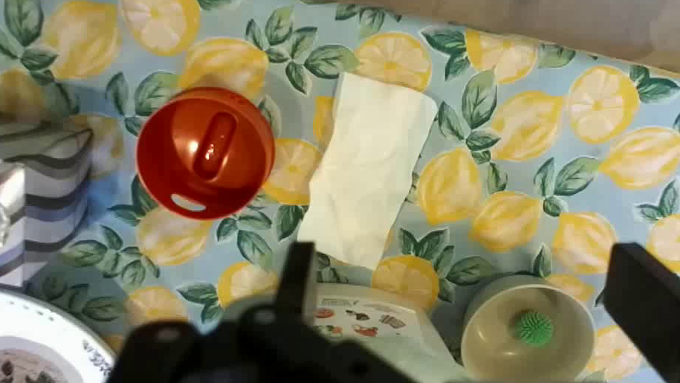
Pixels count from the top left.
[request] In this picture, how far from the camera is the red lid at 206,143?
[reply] Maybe 55.2 cm.
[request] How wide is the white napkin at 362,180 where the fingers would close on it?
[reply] That'd be about 9.7 cm.
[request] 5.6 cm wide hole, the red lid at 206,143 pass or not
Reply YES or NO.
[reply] NO
